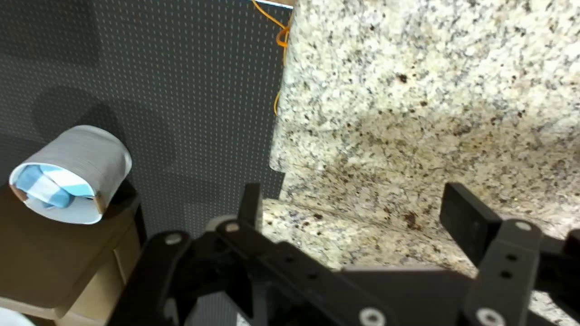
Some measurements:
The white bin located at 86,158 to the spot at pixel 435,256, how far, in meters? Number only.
1.52
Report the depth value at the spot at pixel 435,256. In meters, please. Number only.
0.38
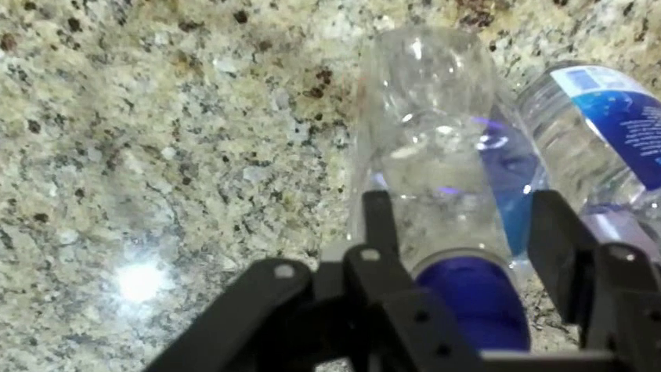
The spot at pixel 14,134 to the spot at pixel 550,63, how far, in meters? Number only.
0.28
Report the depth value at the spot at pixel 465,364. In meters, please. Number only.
0.08
